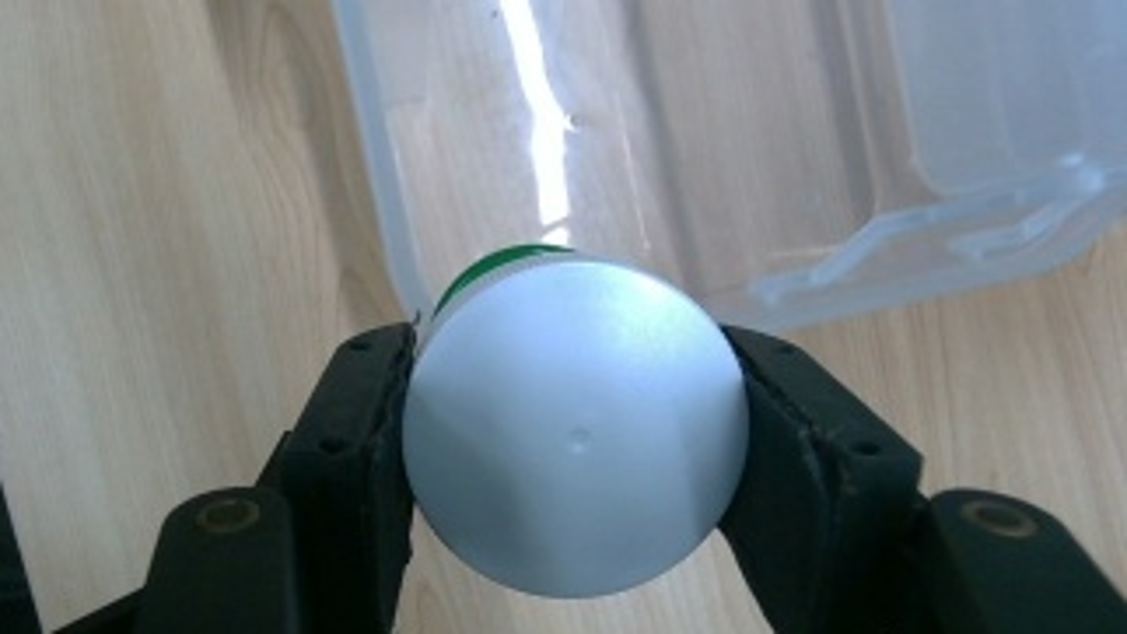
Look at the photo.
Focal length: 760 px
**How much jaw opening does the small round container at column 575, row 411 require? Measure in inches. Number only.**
1.5

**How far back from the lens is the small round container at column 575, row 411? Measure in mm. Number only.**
85

